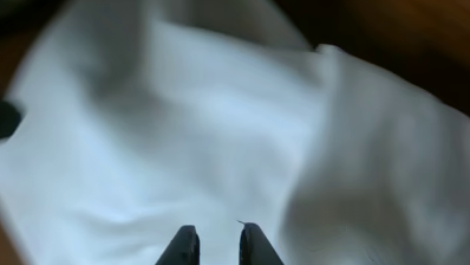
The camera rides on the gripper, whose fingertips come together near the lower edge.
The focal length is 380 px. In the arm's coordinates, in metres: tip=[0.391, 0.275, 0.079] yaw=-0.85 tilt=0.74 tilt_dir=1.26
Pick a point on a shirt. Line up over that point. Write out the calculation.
Shirt: pixel (200, 104)
Going straight down, the gripper lands at: (293, 228)
Offset right in the image: about -0.039 m
Offset up in the image: about 0.053 m
Image right, in the arm's axes = (cos(yaw), sin(yaw)) = (cos(-0.85), sin(-0.85)) = (0.660, -0.751)
Image up, in the arm's axes = (-sin(yaw), cos(yaw)) = (0.751, 0.660)
Move = offset right * image right + offset up * image up = -0.039 * (0.660, -0.751) + 0.053 * (0.751, 0.660) = (0.014, 0.064) m
Goal = tip + move = (0.391, 0.275) + (0.014, 0.064) = (0.405, 0.339) m
Length of the move = sqrt(0.014^2 + 0.064^2) = 0.066 m
Lined up before moving (within 0.02 m)? 0.066 >= 0.02, so no
